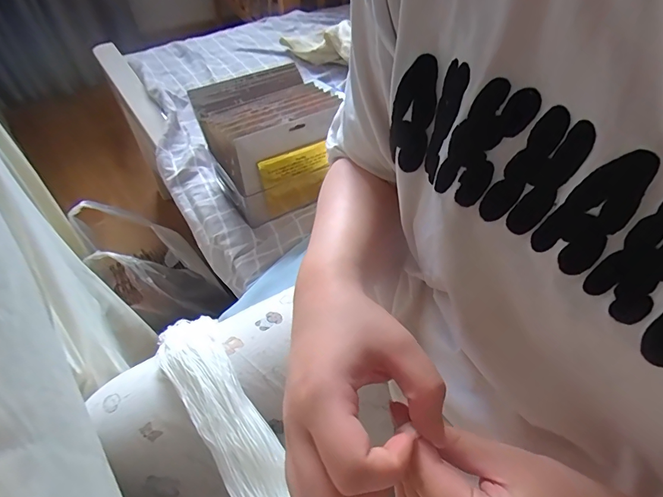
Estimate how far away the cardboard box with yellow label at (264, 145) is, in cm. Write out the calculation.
Opposite edges: (255, 72), (304, 207)
Physical size ≈ 24.0 cm
Size in the image = √((304 − 255)² + (207 − 72)²) = 144 px
Focal length ≈ 410 px
Distance = focal length × physical size ÷ size in the image = 410 × 24.0 ÷ 144 = 68.3 cm
